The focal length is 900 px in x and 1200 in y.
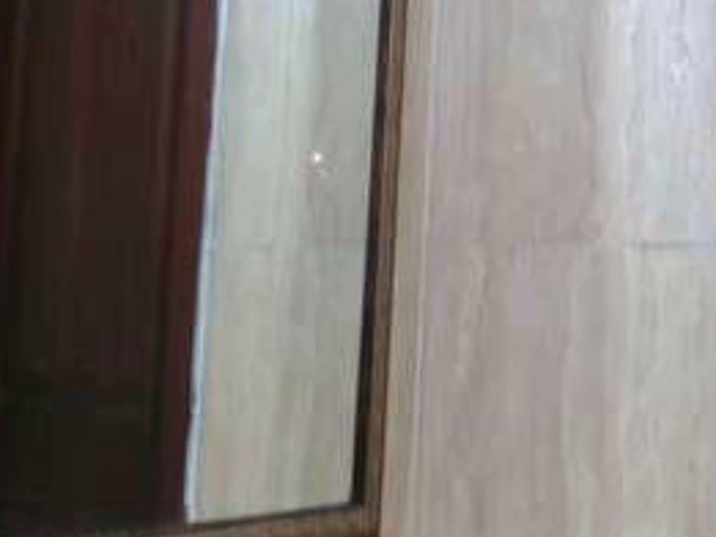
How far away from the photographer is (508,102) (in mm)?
1021

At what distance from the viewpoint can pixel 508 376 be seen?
98.2 centimetres

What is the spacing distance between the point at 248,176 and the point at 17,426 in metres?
0.62

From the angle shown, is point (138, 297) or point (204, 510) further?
point (138, 297)

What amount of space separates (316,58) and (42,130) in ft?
2.12

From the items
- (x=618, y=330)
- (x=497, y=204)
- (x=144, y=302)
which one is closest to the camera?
(x=618, y=330)

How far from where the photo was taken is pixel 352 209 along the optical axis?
3.665 ft

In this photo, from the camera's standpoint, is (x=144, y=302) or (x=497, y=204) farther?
(x=144, y=302)

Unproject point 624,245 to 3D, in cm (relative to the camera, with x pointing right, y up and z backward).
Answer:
(28.4, 1.9, -92.7)

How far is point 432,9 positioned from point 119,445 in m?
0.71

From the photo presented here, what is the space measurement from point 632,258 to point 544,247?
0.326ft

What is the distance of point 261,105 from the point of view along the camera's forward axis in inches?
47.84

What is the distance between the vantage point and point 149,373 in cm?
138.2

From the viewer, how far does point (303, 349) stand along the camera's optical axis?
113.7 cm

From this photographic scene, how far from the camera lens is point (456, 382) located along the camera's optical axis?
1.02 meters

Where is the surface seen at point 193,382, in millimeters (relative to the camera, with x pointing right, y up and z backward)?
(-217, -114, -1216)

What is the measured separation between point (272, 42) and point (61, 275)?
54.7 centimetres

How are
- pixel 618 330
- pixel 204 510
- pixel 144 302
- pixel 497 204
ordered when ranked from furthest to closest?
pixel 144 302, pixel 204 510, pixel 497 204, pixel 618 330

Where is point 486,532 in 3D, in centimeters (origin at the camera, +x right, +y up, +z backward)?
(14.5, -21.9, -97.6)

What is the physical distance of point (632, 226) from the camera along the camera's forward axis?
924mm

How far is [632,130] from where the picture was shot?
0.94 m

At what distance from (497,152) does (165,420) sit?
1.758 feet
